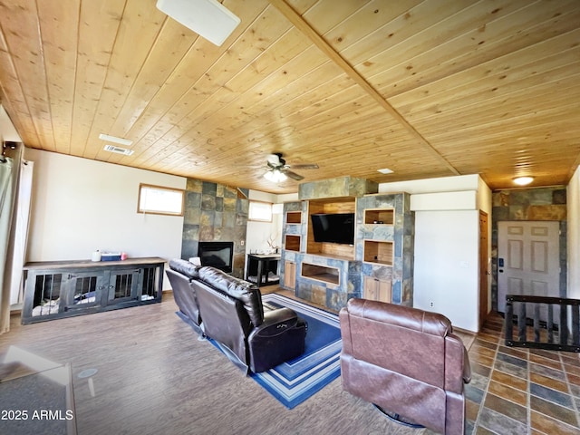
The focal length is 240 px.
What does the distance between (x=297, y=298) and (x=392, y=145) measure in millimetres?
3989

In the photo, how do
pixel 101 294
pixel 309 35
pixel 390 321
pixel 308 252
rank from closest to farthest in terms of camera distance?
pixel 309 35
pixel 390 321
pixel 101 294
pixel 308 252

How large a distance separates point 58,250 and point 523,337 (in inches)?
309

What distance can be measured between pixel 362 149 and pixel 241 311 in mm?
2592

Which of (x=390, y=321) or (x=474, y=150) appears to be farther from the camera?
(x=474, y=150)

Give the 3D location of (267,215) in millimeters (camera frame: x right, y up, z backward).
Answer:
(-732, 75, -7828)

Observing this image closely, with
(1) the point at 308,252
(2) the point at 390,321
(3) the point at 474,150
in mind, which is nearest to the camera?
(2) the point at 390,321

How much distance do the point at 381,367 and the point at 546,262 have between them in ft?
16.5

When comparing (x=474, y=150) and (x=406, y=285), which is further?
(x=406, y=285)

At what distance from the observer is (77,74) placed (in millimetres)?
1949

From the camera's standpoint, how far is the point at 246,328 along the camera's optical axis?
99.1 inches

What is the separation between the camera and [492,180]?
4.55 metres

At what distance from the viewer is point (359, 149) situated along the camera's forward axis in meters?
3.30

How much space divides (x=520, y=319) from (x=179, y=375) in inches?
186

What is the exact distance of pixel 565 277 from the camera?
4492 millimetres

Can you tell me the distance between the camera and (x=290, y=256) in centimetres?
611

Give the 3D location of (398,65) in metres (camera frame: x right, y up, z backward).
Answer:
(0.74, 1.03, -1.62)

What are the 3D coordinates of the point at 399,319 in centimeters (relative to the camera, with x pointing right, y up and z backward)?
(86, -80, -186)

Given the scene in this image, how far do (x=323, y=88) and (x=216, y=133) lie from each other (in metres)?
1.61

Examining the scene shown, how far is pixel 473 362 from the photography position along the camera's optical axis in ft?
10.2

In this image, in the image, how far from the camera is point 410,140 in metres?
2.88

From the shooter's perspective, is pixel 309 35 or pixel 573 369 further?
pixel 573 369

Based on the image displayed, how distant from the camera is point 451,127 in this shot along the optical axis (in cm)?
249
